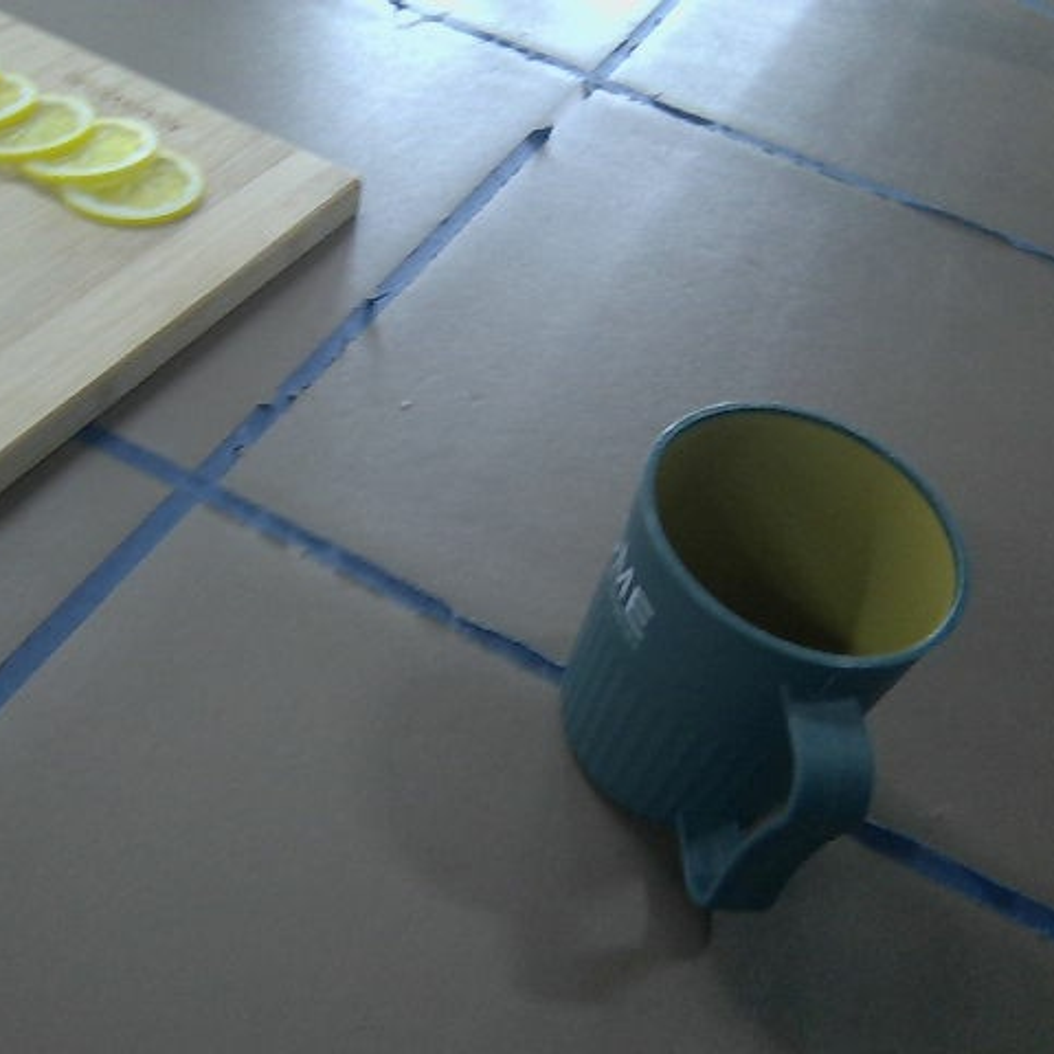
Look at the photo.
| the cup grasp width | 7.1 cm |
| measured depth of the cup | 30.8 cm |
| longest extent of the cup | 12.1 cm |
